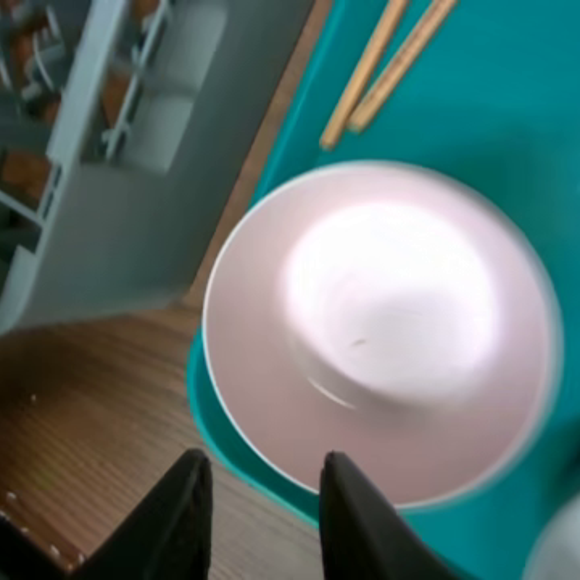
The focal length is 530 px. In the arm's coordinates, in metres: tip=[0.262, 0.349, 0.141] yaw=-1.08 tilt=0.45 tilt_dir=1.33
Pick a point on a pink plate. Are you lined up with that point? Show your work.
Pink plate: at (384, 319)
Spot straight below the gripper: (372, 329)
Error right in the image ≈ 0.005 m
Error up in the image ≈ 0.004 m
Image right, in the arm's axes = (cos(yaw), sin(yaw)) = (cos(-1.08), sin(-1.08)) = (0.471, -0.882)
Image up, in the arm's axes = (-sin(yaw), cos(yaw)) = (0.882, 0.471)
Move = error right × image right + error up × image up = 0.005 × (0.471, -0.882) + 0.004 × (0.882, 0.471) = (0.006, -0.003) m
Goal = tip + move = (0.262, 0.349) + (0.006, -0.003) = (0.268, 0.346) m
Distance to move = √(0.006² + (-0.003)²) = 0.007 m
Lined up (within 0.02 m)? 0.007 < 0.02, so yes
